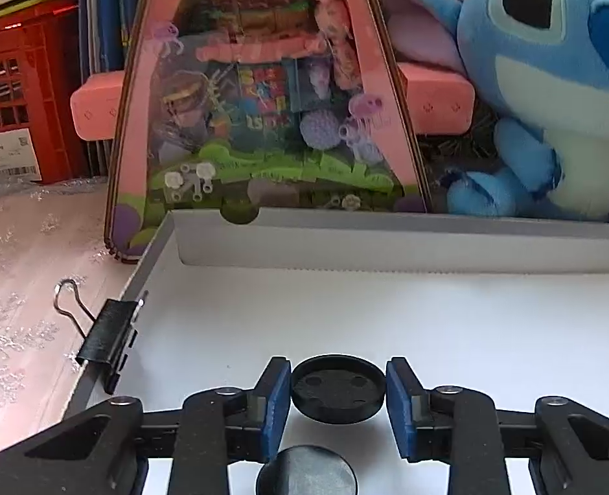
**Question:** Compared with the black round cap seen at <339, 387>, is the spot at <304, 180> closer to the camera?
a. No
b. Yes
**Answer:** a.

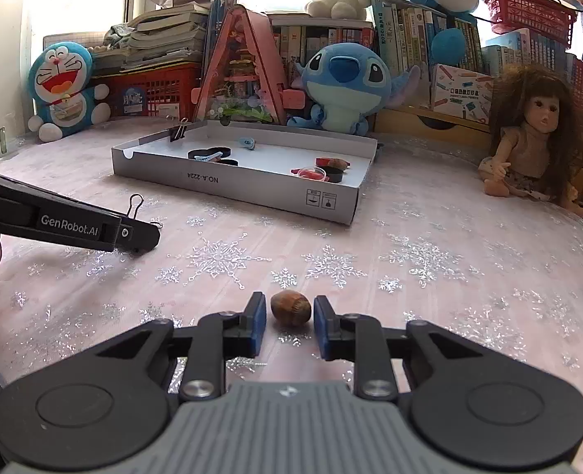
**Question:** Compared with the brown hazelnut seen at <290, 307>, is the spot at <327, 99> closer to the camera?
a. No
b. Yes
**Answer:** a.

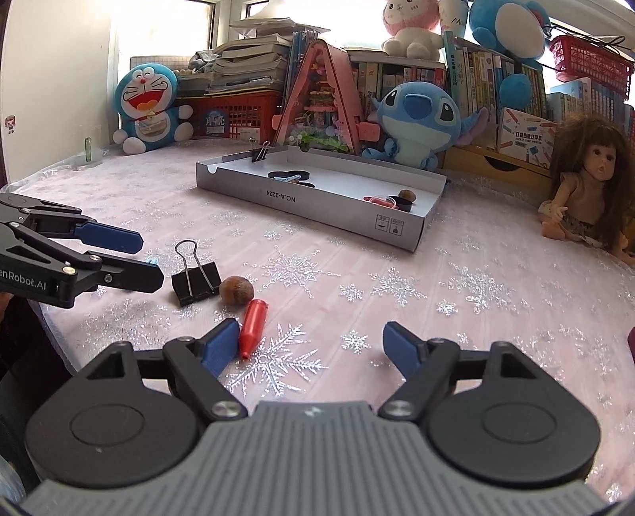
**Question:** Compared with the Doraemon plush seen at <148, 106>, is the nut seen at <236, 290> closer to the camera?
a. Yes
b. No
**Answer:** a.

